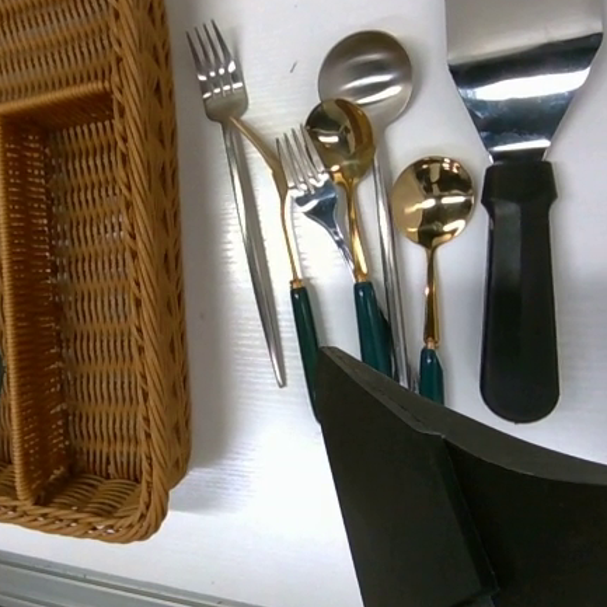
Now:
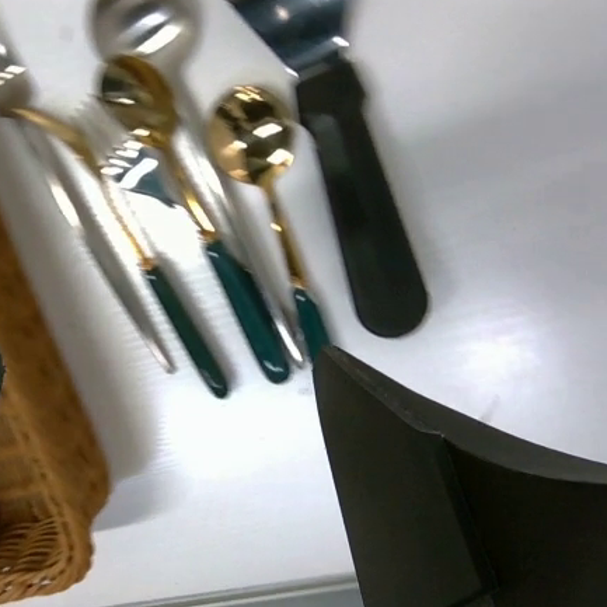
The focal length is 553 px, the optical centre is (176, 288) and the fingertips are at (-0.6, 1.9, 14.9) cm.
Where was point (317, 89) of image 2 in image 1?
[511, 178]
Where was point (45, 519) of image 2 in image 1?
[118, 479]
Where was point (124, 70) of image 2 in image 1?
[344, 114]
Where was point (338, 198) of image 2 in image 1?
[497, 280]
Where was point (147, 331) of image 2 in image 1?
[272, 343]
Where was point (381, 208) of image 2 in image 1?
[538, 303]
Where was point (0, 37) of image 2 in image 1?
[235, 56]
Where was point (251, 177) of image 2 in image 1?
[419, 237]
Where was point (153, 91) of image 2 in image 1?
[359, 138]
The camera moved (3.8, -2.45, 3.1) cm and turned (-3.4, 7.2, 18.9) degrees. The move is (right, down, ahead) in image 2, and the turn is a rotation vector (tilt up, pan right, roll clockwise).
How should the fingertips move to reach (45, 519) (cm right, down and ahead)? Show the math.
Same point in image 1: (118, 479)
Lens distortion: small
Without the rotation = (118, 479) rotated by (3.4, -7.2, -18.9) degrees = (110, 466)
Parallax in x = 110 - 45 = 65 px
Pixels from centre = 110 - 176 = -66 px
Depth = (focal length * move right - pixels from centre * move ahead) / parallax = (553 * 3.8 - (-66) * 3.1) / 65 = (2101.4 - (-204.6)) / 65 = 2306 / 65 = 35.5 cm
Right of the camera: about -8.5 cm
Down from the camera: about 14.9 cm
Offset = (right, down, depth) - fingertips = (-8.5, 14.9, 35.5) - (-0.6, 1.9, 14.9) = (-7.9, 13.0, 20.6) cm
Between the fingers? no
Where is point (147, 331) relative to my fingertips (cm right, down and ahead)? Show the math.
Same point in image 1: (272, 343)
Lens distortion: small
Without the rotation = (272, 343) rotated by (3.4, -7.2, -18.9) degrees = (210, 288)
Parallax in x = 210 - 147 = 63 px
Pixels from centre = 210 - 176 = 34 px
Depth = (focal length * move right - pixels from centre * move ahead) / parallax = (553 * 3.8 - 34 * 3.1) / 63 = (2101.4 - 105.4) / 63 = 1996 / 63 = 31.7 cm
Right of the camera = (x - centre x) * depth / focal length = (147 - 176) * 31.7 / 553 = -1.7 cm
Down from the camera = (y - centre y) * depth / focal length = (331 - 288) * 31.7 / 553 = 2.5 cm
Offset = (right, down, depth) - fingertips = (-1.7, 2.5, 31.7) - (-0.6, 1.9, 14.9) = (-1.1, 0.6, 16.8) cm
Between the fingers? no
